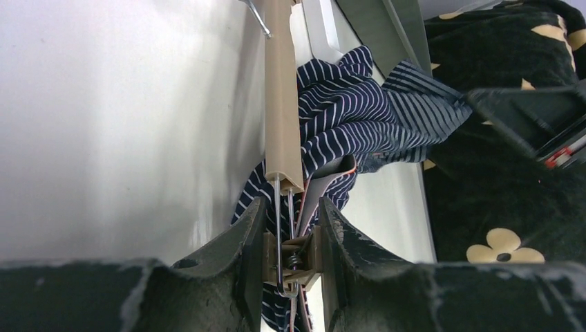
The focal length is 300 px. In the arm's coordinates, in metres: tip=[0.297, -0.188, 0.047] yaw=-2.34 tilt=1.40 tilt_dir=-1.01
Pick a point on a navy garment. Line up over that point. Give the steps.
Navy garment: pixel (375, 122)
Spot straight below the gripper: (242, 214)
Offset right in the picture: about 0.083 m
Offset up in the picture: about 0.080 m
Picture right, in the arm's axes = (cos(yaw), sin(yaw)) = (cos(-2.34), sin(-2.34)) = (-0.696, -0.718)
Picture up, in the arm's axes = (-sin(yaw), cos(yaw)) = (0.718, -0.696)
Move = offset right * picture right + offset up * picture up = 0.083 * (-0.696, -0.718) + 0.080 * (0.718, -0.696) = (0.000, -0.115) m
New position = tip + move = (0.297, -0.188) + (0.000, -0.115) = (0.297, -0.303) m
Length of the move = sqrt(0.000^2 + (-0.115)^2) = 0.115 m
Lined up before the move (within 0.02 m)? 0.115 >= 0.02, so no
